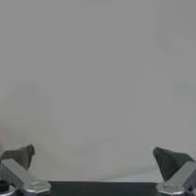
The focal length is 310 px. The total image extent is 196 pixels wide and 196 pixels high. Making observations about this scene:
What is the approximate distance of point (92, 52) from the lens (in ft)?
2.114

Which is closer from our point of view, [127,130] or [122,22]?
[122,22]

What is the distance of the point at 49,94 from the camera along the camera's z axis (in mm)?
669

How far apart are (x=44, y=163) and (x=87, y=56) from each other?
26.0 cm

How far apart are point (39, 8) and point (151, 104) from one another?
0.309 m

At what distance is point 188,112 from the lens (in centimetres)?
66.4

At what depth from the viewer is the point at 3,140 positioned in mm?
698

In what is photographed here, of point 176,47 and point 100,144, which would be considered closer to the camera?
point 176,47

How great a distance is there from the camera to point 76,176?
70.9cm

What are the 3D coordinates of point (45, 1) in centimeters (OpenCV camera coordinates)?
(-11.0, -19.9, 62.5)

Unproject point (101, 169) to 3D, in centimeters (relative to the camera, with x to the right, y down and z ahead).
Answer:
(0.7, 15.5, 70.2)

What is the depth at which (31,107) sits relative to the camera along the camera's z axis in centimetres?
67.7

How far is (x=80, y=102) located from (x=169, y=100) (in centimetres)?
18.5

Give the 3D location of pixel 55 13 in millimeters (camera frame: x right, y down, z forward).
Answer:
(-88, -174, 630)

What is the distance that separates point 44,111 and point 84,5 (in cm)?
24.2

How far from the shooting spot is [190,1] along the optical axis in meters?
0.614

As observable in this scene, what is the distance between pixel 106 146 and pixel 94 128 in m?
0.048

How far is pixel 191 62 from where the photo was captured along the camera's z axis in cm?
64.1

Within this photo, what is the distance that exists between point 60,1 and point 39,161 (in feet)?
1.157

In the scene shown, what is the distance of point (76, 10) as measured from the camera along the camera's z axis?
62.7cm

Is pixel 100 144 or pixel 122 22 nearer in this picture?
pixel 122 22
